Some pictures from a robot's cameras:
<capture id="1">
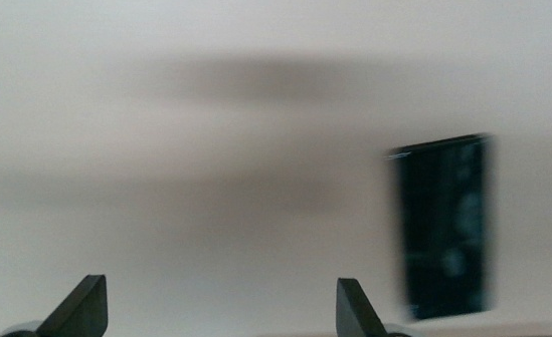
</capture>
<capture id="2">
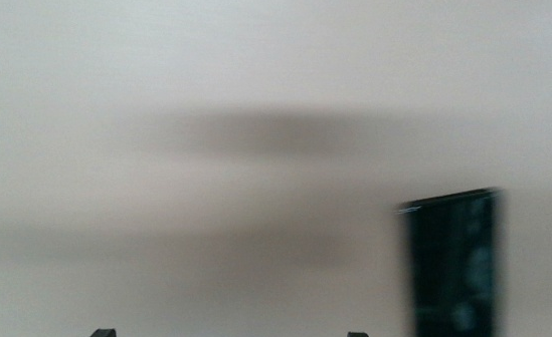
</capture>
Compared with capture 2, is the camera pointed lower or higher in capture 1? Lower.
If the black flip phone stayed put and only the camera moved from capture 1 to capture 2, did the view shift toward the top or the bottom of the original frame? The top.
